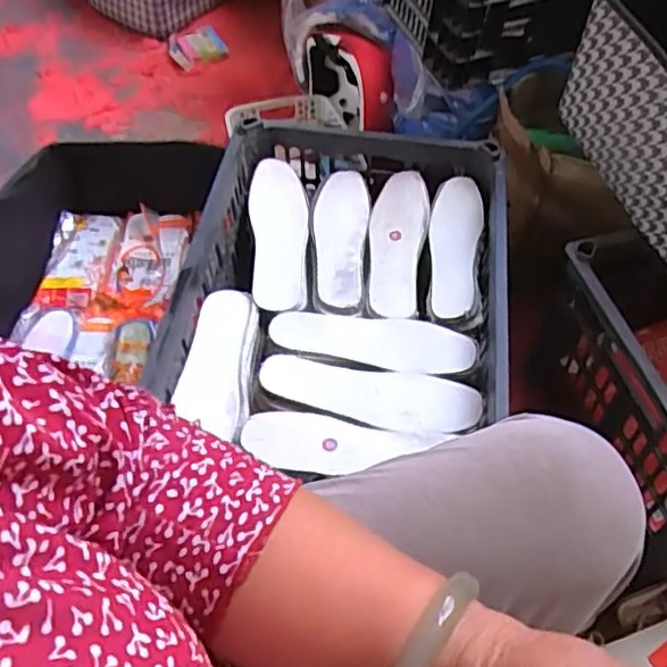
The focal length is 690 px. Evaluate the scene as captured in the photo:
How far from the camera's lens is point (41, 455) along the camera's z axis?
254mm

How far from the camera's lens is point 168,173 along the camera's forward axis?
1051 mm

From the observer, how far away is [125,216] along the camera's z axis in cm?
111.7

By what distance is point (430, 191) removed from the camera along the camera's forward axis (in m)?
0.93

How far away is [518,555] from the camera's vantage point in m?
0.39

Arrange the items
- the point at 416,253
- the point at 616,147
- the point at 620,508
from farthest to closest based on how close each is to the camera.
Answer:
the point at 416,253
the point at 616,147
the point at 620,508

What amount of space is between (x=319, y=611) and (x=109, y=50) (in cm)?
152.4

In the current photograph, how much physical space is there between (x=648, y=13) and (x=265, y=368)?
630 millimetres

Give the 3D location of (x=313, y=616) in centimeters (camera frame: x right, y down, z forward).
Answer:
(-0.8, 12.1, 29.8)

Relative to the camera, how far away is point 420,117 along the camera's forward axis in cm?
106.9

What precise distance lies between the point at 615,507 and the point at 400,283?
0.46m

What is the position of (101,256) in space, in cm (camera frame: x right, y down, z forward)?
(-34.7, -11.7, 107.7)

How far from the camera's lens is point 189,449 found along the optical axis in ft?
1.09

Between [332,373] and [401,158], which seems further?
[401,158]

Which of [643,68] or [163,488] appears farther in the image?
[643,68]

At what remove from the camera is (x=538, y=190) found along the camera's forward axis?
0.90 m

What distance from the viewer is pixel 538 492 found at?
1.299 ft

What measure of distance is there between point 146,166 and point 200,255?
0.34 m

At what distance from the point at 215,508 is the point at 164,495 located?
0.076 ft

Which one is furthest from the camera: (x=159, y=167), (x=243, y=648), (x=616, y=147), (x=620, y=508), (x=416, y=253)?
(x=159, y=167)

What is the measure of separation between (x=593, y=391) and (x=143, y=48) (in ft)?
4.05

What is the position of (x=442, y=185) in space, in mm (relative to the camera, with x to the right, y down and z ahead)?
(146, -195, 899)

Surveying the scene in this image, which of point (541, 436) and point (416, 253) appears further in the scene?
point (416, 253)
